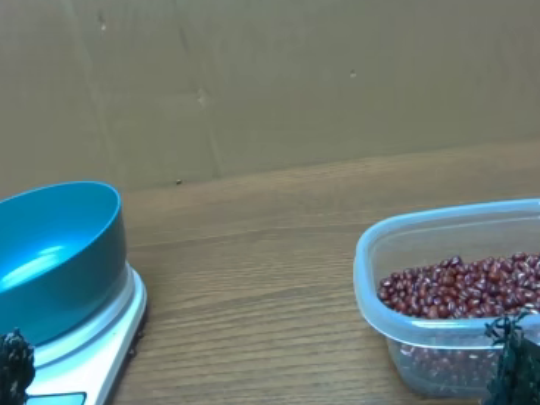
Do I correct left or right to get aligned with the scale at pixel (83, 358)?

left

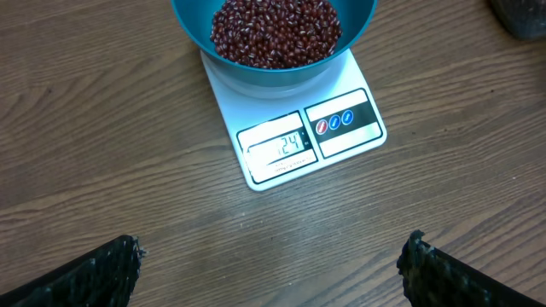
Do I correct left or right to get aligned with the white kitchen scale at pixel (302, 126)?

right

